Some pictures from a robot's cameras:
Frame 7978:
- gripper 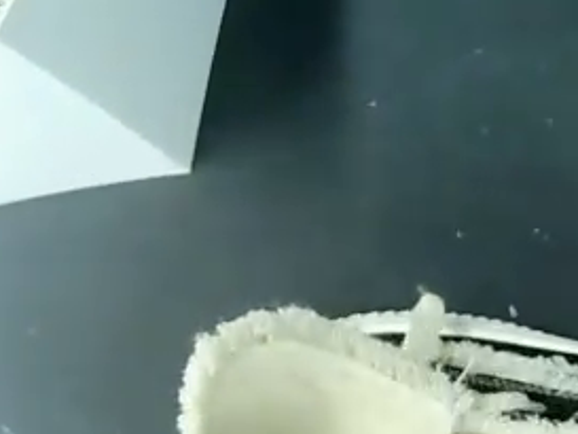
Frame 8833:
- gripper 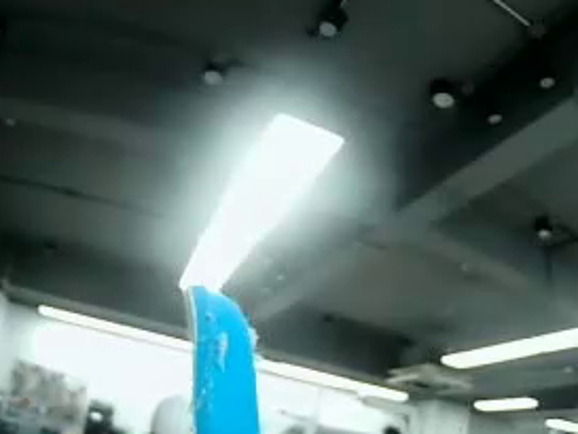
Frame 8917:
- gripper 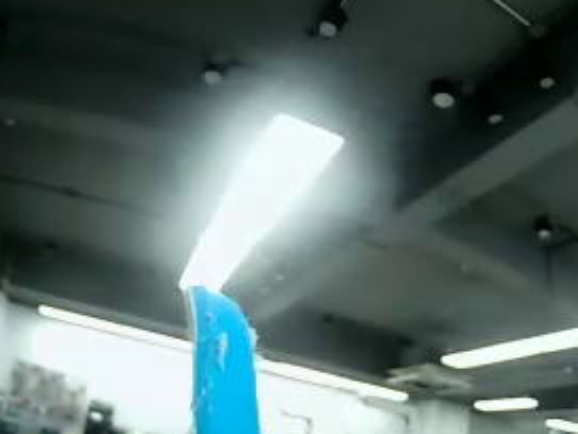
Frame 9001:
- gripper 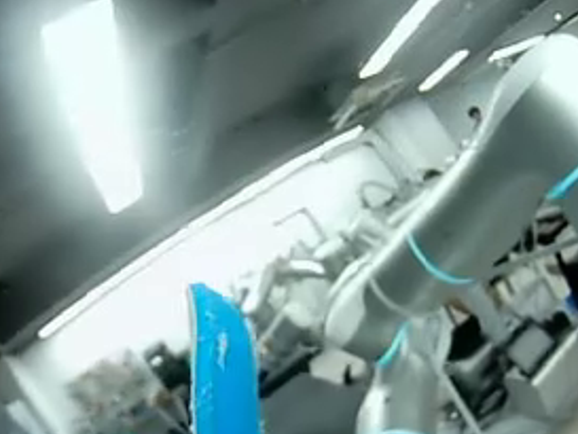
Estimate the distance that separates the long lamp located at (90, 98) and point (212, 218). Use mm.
Looks like 3531 millimetres.
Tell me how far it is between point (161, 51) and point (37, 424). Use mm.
Roughly 4384 millimetres.
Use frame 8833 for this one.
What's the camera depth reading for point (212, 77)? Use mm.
Around 2443 millimetres.
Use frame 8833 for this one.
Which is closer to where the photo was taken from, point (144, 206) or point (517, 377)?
Looks like point (144, 206).
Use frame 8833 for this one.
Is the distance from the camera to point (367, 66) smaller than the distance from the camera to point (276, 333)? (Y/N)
Y
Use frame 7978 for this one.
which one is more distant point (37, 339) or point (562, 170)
Farther: point (37, 339)
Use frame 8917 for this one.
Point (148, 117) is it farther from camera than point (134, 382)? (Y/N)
N
